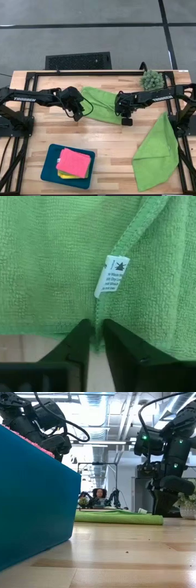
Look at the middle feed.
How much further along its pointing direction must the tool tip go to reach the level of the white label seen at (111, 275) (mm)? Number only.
5
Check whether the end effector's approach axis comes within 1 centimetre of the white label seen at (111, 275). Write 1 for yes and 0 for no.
0
